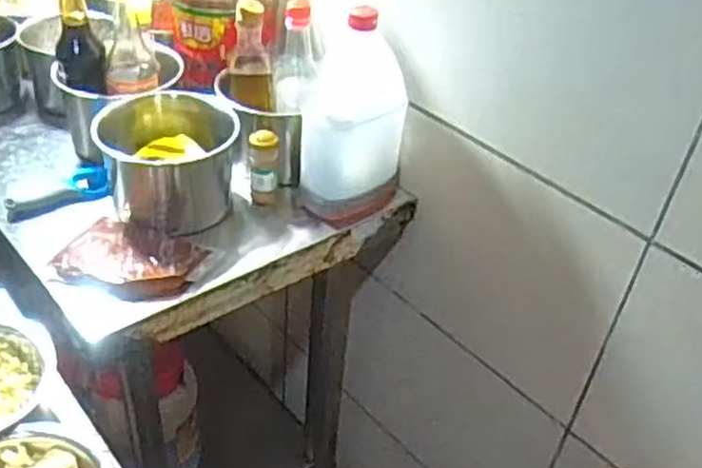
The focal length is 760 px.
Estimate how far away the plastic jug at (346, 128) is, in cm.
97.0
